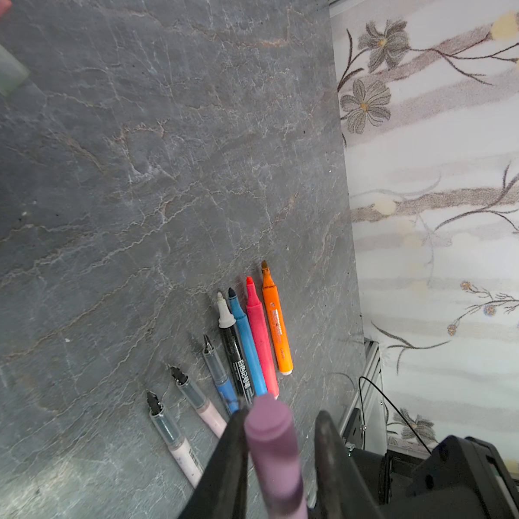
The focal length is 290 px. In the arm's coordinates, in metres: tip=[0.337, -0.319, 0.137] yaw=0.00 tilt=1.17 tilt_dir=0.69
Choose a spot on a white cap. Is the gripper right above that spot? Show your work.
White cap: at (226, 318)
Spot straight below the gripper: (80, 378)
Gap right in the image ≈ 0.102 m
Gap up in the image ≈ 0.025 m
Image right, in the arm's axes = (cos(yaw), sin(yaw)) = (cos(0.00), sin(0.00)) = (1.000, 0.000)
Image up, in the arm's axes = (-sin(yaw), cos(yaw)) = (0.000, 1.000)
Move = gap right * image right + gap up * image up = 0.102 * (1.000, 0.000) + 0.025 * (0.000, 1.000) = (0.102, 0.025) m
New position = tip + move = (0.337, -0.319) + (0.102, 0.025) = (0.439, -0.294) m
Distance to move = sqrt(0.102^2 + 0.025^2) = 0.105 m
Lined up (within 0.02 m)? 0.105 >= 0.02, so no
